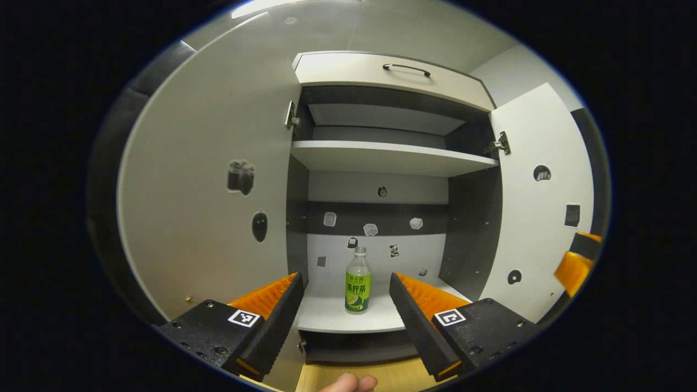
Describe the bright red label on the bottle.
The label on the bottle is green, not red.
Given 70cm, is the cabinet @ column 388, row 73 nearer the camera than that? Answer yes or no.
yes
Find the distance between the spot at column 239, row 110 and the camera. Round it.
around 12cm
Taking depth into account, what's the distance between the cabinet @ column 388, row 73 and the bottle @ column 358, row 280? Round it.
around 52cm
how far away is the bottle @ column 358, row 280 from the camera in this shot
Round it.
around 35cm
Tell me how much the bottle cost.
The photo doesn't show what the bottle cost, so I can't tell.
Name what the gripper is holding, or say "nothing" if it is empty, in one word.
Nothing
